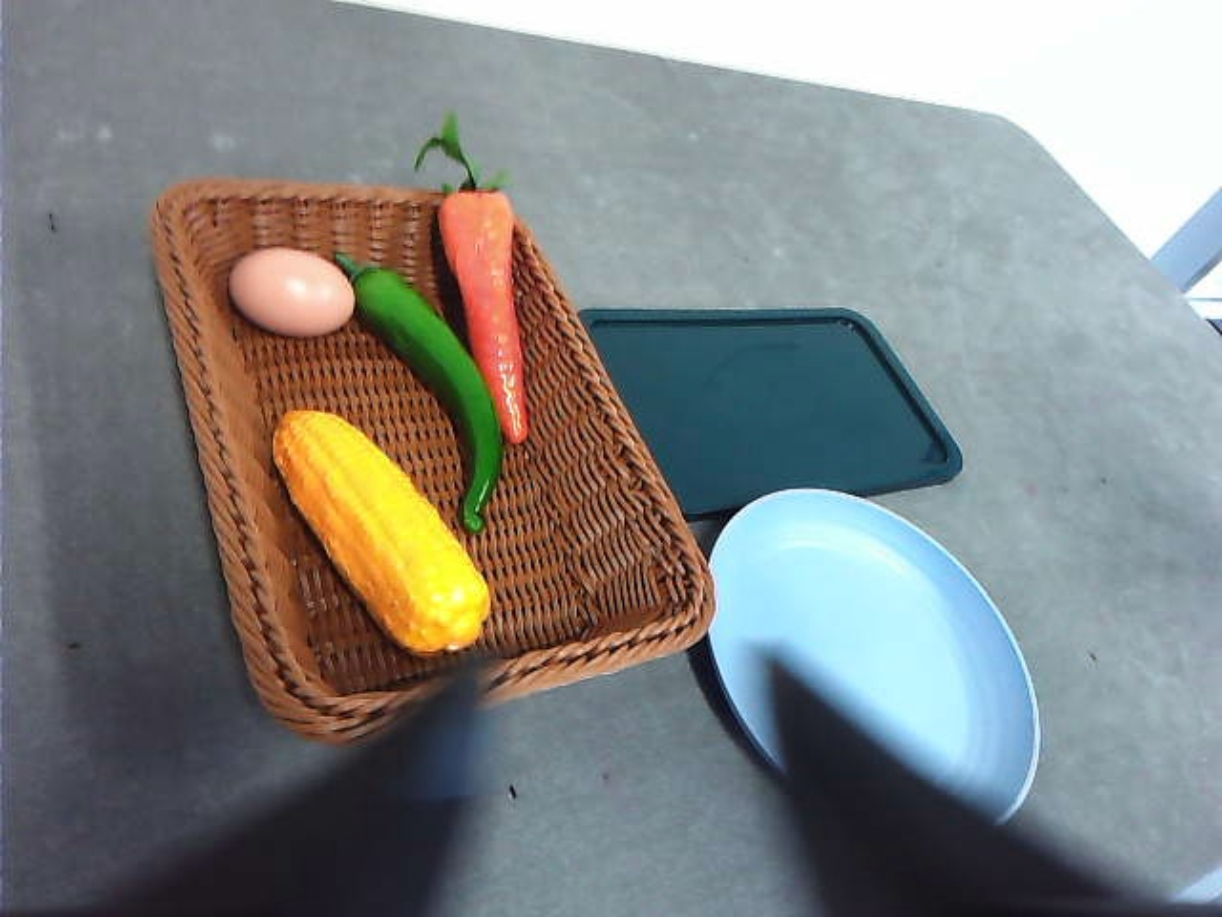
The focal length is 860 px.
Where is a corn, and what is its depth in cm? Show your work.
Pixel: (379, 530)
Endpoints: (332, 565), (423, 496)
Size in the image = √((423 - 332)² + (565 - 496)²) = 114 px
Physical size ≈ 4.7 cm
Depth = focal length · physical size / size in the image = 860 · 4.7 / 114 = 35.5 cm
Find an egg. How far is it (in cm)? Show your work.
Pixel: (294, 295)
Endpoints: (291, 249), (291, 337)
Size in the image = 337 - 249 = 88 px
Physical size ≈ 4.4 cm
Depth = focal length · physical size / size in the image = 860 · 4.4 / 88 = 43.0 cm
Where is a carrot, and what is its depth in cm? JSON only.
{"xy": [487, 306], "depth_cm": 46.8}
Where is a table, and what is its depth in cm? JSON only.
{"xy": [802, 170], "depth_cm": 83.2}
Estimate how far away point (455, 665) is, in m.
0.383
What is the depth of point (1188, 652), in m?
0.604
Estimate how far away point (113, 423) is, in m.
0.405
